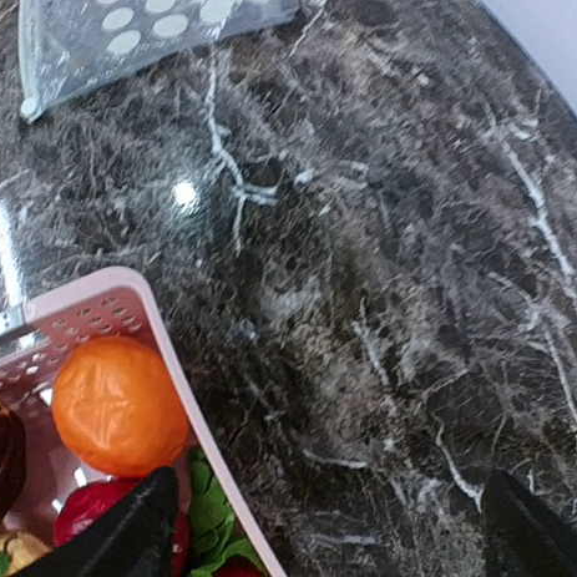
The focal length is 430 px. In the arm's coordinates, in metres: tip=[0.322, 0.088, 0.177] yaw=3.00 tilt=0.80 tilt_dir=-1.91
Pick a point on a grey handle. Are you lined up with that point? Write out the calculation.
Grey handle: at (4, 327)
Going straight down, the gripper lands at: (277, 449)
Error right in the picture ≈ -0.142 m
Error up in the picture ≈ 0.051 m
Picture right, in the arm's axes = (cos(yaw), sin(yaw)) = (cos(3.00), sin(3.00)) = (-0.990, 0.141)
Picture up, in the arm's axes = (-sin(yaw), cos(yaw)) = (-0.141, -0.990)
Move = error right * picture right + error up * picture up = -0.142 * (-0.990, 0.141) + 0.051 * (-0.141, -0.990) = (0.133, -0.071) m
Target = tip + move = (0.322, 0.088) + (0.133, -0.071) = (0.455, 0.017) m
Distance to move = sqrt(0.133^2 + (-0.071)^2) = 0.151 m
Lined up (within 0.02 m)? 0.151 >= 0.02, so no
